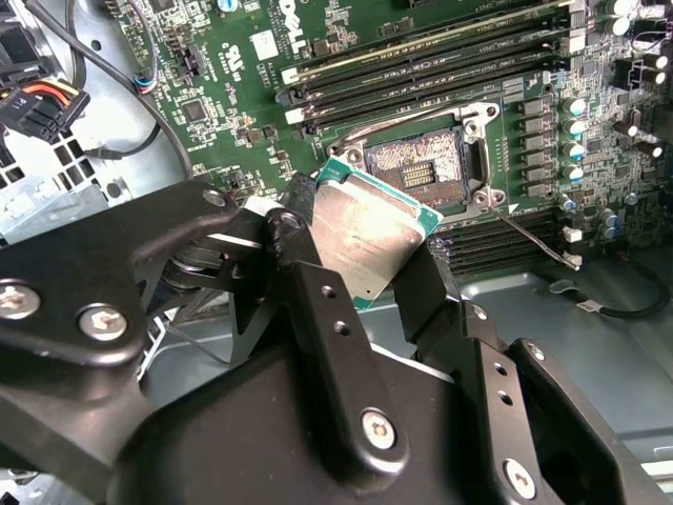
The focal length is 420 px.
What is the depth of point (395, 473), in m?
0.060
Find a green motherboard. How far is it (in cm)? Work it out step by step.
Pixel: (515, 107)
Edges: (179, 135), (664, 135)
Apparent size = 664 - 179 = 485 px
Actual size: about 28.5 cm
Distance from the camera = focal length * actual size / apparent size = 420 * 28.5 / 485 = 24.7 cm
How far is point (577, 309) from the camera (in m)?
0.260
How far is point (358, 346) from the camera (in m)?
0.078
